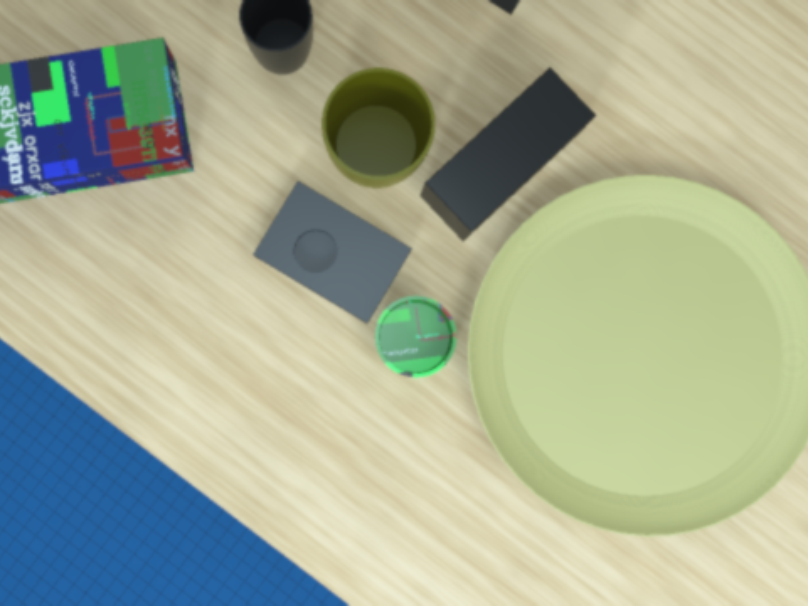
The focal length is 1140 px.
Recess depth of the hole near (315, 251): 0.9 cm
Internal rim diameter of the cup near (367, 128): 7.6 cm
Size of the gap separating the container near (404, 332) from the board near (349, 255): 0.6 cm
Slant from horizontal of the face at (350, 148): 0°
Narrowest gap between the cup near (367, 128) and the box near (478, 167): 1.2 cm
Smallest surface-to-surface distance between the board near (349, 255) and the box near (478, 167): 3.4 cm
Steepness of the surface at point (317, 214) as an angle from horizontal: 0°
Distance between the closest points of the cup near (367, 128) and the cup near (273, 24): 4.1 cm
